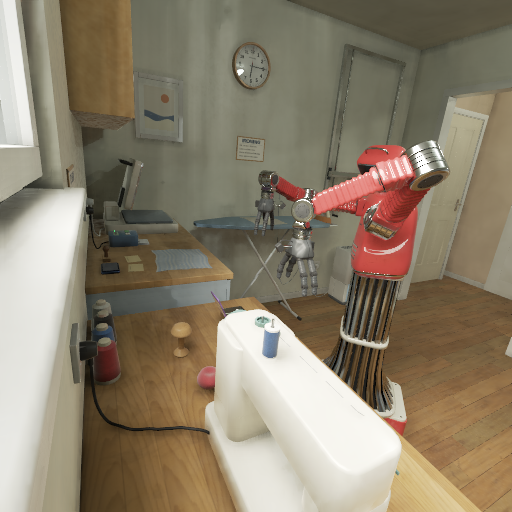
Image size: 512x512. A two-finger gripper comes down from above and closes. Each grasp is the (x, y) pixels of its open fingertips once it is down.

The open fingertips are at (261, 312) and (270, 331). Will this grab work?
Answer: No

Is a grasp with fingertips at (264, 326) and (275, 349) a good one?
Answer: Yes

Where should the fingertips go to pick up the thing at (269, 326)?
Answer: [[257, 335], [286, 339]]

